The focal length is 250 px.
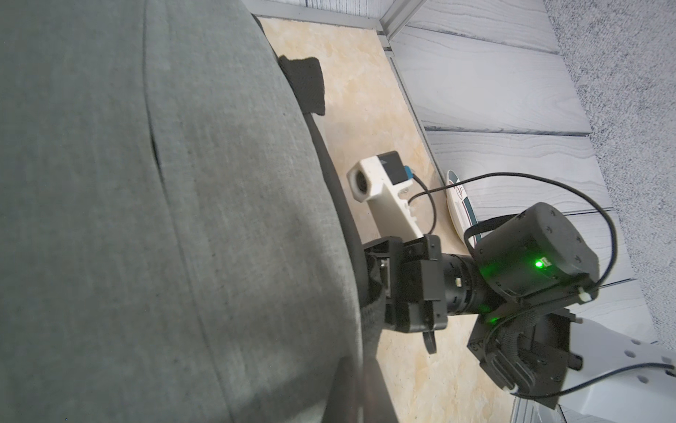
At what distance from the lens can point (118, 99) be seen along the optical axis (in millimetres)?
85

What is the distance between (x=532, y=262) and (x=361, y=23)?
436 mm

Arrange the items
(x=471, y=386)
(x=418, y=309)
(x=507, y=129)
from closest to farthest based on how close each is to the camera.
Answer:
1. (x=418, y=309)
2. (x=471, y=386)
3. (x=507, y=129)

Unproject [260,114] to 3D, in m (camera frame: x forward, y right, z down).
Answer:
(0.106, -0.032, -0.038)

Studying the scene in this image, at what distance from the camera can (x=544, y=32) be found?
14.85 inches

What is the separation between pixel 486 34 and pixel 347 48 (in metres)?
0.242

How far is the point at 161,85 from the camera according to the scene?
9.2cm

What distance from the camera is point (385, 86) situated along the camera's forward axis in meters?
0.422

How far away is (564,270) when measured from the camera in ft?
0.480

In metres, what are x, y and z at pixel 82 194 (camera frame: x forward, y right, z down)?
(0.071, -0.071, -0.004)

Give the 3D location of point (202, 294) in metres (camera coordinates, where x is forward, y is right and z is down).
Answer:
(0.078, -0.042, 0.024)

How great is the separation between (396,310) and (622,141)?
0.473m

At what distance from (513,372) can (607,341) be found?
0.240 ft

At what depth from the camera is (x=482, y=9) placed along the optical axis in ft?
1.329

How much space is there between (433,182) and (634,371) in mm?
328

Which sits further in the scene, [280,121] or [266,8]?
[266,8]

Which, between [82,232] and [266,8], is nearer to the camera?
[82,232]

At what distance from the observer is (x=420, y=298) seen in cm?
15.1

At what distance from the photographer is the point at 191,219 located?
0.082m

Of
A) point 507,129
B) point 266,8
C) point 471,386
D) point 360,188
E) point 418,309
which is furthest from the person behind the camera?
point 507,129

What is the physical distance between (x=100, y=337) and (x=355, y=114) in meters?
0.347

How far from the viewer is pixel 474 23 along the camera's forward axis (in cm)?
41.6

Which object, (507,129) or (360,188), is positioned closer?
(360,188)
